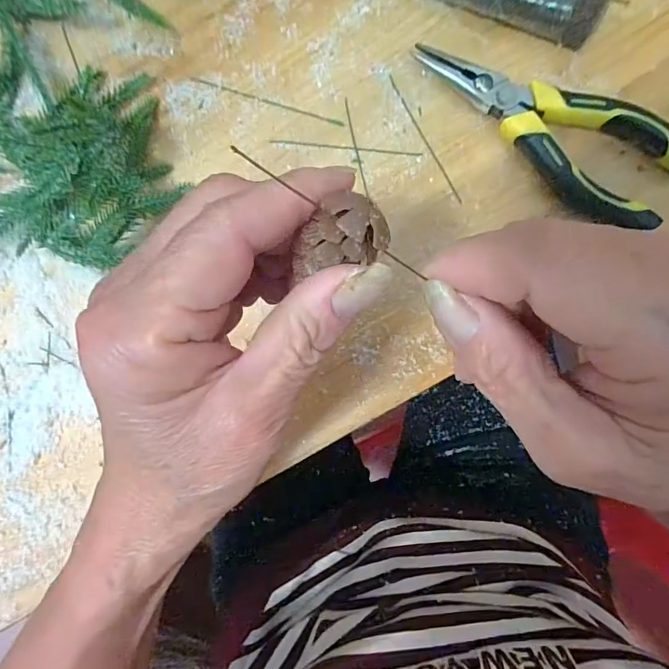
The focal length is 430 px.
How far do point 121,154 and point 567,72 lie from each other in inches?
10.13

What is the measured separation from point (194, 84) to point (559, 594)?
1.335 ft

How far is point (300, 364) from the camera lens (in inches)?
4.73

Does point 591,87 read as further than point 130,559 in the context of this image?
Yes

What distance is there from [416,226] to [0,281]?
0.261 meters

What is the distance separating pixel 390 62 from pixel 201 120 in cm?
12.0

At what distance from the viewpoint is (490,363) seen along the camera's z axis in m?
0.121

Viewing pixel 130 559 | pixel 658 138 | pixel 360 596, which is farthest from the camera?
pixel 360 596

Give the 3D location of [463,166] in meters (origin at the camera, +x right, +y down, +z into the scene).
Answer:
(0.075, -0.098, 0.248)

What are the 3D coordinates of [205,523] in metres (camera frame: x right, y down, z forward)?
(-0.041, 0.059, 0.134)

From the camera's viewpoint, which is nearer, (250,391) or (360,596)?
(250,391)

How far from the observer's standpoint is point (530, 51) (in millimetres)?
250

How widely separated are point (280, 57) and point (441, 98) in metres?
0.102

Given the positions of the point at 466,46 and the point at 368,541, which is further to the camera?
the point at 368,541

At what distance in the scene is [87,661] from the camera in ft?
0.508

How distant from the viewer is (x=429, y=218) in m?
0.247

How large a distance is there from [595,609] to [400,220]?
284 millimetres

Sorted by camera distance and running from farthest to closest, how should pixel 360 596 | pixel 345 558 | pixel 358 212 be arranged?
pixel 345 558 > pixel 360 596 > pixel 358 212

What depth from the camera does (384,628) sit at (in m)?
0.237

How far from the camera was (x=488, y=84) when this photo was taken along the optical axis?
238 millimetres

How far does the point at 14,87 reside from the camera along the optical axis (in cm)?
27.2

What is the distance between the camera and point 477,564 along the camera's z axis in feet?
0.949

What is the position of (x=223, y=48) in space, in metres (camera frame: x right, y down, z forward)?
(-0.069, -0.178, 0.266)
